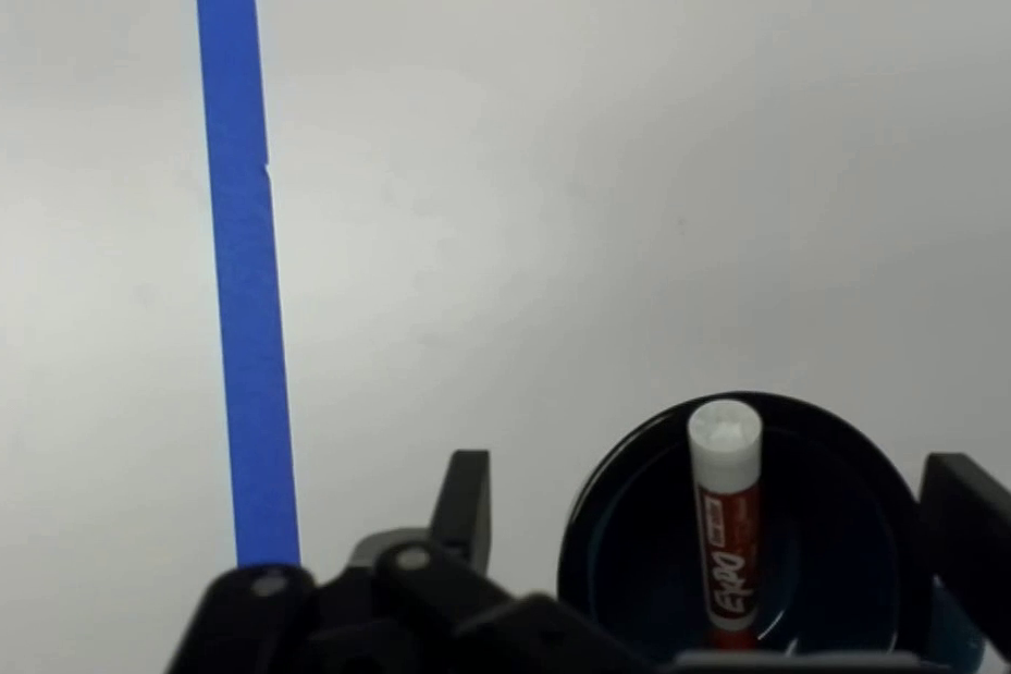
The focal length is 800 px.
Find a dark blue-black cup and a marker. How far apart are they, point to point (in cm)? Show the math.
Dark blue-black cup: pixel (836, 427), depth ≈ 22.3 cm
Marker: pixel (726, 518), depth ≈ 22.1 cm
Offset in the image plane ≈ 4.0 cm
Depth offset = 22.3 − 22.1 = 0.2 cm
Straight-line distance = √(offset in the image plane² + depth offset²) = √(4.0² + 0.2²) = 4.0 cm
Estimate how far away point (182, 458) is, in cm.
30.6
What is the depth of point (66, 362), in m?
0.309
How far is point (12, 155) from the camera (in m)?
0.316
